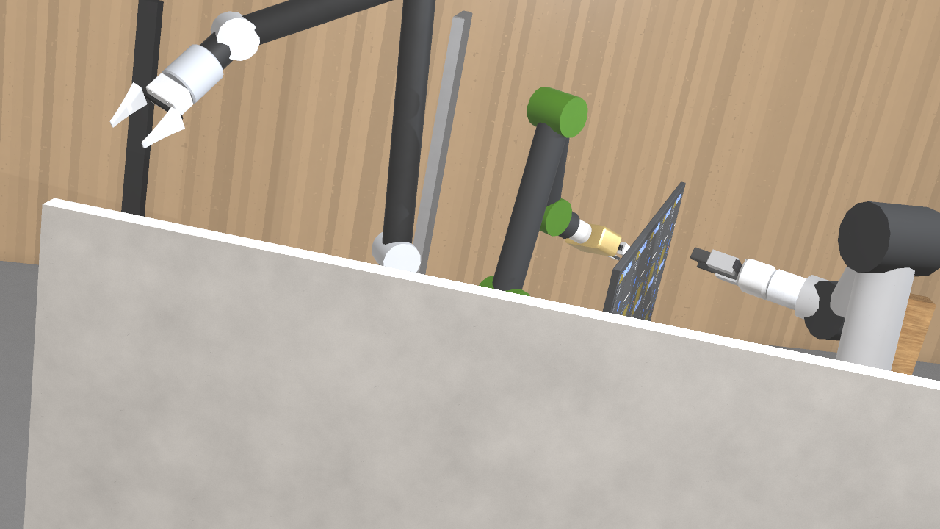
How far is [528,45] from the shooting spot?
174.28 inches

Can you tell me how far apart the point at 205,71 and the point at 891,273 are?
1127 mm

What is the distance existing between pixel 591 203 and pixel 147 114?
2085 mm

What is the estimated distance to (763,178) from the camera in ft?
15.833

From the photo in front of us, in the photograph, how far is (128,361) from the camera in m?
0.844

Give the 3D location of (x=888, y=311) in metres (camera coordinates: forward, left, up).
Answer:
(1.282, -0.519, -0.058)

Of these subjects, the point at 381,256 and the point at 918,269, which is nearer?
the point at 918,269

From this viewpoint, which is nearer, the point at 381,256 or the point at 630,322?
the point at 630,322

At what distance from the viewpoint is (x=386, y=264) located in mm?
1917

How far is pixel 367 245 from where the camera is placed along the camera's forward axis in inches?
181.54

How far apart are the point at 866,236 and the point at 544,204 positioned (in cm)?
61.0

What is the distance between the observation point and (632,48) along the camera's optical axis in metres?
4.509

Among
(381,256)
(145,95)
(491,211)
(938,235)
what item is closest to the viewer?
(938,235)

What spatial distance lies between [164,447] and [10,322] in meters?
3.293

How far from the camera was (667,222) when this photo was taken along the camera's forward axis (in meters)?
1.429

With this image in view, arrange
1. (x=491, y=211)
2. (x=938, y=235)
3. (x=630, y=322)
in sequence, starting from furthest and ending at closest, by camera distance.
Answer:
(x=491, y=211)
(x=938, y=235)
(x=630, y=322)

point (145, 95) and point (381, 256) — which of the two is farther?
point (381, 256)

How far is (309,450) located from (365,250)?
378.5cm

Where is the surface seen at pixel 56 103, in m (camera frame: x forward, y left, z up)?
(4.184, 1.669, 0.649)

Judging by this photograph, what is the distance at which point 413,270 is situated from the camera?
194.2cm

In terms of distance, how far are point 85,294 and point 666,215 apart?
80.7cm

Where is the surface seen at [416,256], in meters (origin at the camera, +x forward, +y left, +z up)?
(1.933, 0.101, 0.016)

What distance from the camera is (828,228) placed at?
4.975 metres
